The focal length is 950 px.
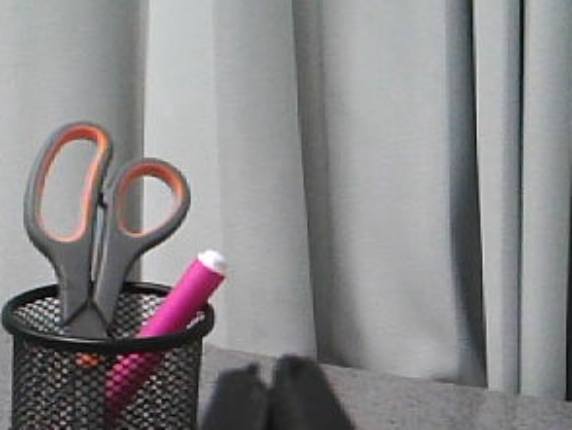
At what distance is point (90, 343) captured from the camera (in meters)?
0.37

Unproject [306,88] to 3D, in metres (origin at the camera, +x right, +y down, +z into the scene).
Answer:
(0.014, -0.088, 0.662)

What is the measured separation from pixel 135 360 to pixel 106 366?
0.01 m

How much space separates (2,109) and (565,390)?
0.43m

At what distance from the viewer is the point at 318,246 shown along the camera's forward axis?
0.68 meters

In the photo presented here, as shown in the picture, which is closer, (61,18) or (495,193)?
(495,193)

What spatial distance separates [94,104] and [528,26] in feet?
1.01

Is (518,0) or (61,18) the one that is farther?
(61,18)

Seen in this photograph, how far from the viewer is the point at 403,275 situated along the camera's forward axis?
666 millimetres

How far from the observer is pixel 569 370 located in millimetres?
653

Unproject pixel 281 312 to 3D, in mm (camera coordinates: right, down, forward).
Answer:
(-3, 67, 658)

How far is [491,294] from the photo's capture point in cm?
63.2

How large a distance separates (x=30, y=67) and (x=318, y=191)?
0.730 feet

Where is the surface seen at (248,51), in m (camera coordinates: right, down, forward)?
(-0.025, -0.109, 0.629)

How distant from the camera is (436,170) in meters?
0.64

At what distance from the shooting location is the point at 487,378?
0.66 metres

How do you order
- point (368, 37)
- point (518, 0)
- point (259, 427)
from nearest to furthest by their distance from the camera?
point (259, 427) → point (518, 0) → point (368, 37)

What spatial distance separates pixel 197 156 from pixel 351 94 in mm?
115

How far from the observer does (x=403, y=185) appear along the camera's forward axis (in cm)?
65.3

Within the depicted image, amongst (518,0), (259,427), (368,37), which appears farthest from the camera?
(368,37)

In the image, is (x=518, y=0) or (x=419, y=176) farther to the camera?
(x=419, y=176)

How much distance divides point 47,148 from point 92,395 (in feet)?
0.45

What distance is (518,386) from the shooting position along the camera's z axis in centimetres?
64.0
